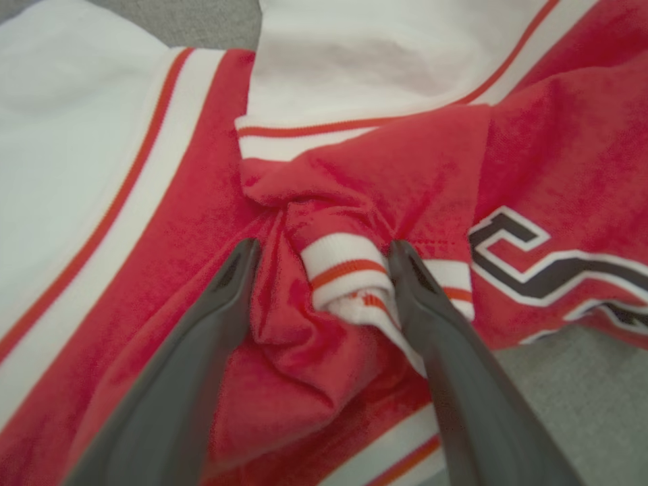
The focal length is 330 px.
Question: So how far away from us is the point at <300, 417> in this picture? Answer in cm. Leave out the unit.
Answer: 8.8

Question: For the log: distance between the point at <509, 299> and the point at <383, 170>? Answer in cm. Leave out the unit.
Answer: 5.7

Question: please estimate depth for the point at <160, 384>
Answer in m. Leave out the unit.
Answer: 0.061

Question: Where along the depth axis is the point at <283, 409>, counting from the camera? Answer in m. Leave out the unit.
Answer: 0.089

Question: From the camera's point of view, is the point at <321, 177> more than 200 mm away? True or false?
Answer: False

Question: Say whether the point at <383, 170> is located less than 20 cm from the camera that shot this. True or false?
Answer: True

